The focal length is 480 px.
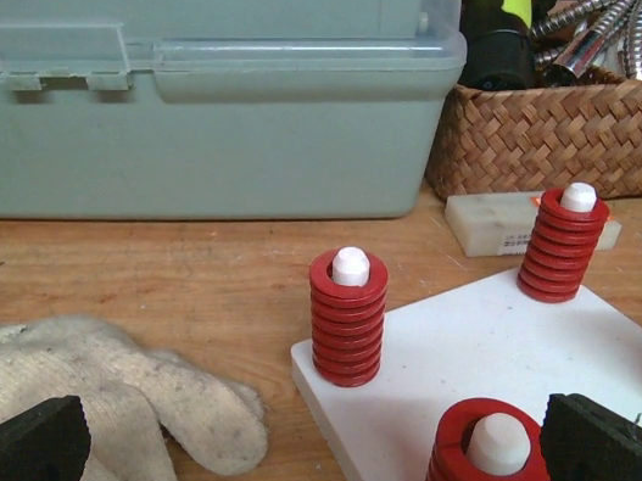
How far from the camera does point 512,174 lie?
32.3 cm

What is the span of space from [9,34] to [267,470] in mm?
247

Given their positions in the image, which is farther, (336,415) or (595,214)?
(595,214)

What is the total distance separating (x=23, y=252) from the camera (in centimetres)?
29.8

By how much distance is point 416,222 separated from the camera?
1.082 ft

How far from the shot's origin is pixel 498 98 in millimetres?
294

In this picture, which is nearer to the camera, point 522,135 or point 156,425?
point 156,425

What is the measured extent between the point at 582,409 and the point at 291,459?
134 mm

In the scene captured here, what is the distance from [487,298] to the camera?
0.803ft

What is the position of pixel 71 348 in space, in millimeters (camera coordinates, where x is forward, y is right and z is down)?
(183, -98, 43)

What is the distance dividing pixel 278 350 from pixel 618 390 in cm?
15.1

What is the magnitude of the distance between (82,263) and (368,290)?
7.92 inches

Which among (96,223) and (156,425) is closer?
(156,425)

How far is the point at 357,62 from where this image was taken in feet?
0.818

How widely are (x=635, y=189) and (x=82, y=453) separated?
0.378m

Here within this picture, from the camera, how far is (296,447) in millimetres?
192

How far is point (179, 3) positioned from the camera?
241 millimetres

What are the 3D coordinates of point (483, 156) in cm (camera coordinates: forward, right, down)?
(31.4, 10.6, -5.5)

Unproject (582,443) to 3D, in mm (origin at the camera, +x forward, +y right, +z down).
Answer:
(80, 45, 35)

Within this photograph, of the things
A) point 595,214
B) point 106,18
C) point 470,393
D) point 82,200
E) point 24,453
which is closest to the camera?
point 24,453

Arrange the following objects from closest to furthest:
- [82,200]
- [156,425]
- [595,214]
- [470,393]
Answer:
[156,425] < [470,393] < [595,214] < [82,200]

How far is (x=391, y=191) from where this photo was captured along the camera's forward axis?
309mm

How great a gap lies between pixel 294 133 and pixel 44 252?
17.7 cm
